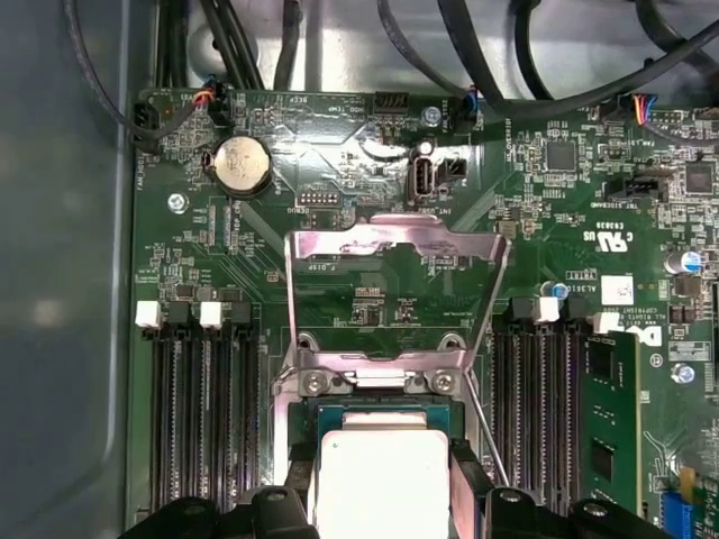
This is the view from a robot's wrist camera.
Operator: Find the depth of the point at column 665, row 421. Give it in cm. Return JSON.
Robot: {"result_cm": 17.3}
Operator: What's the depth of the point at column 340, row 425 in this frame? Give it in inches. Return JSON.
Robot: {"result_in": 5.9}
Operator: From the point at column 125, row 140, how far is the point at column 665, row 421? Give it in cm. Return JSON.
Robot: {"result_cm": 23.0}
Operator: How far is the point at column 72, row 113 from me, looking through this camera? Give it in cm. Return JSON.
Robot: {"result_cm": 12.9}
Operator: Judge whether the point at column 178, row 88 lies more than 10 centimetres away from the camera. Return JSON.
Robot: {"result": true}
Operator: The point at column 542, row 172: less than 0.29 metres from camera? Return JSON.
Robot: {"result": true}
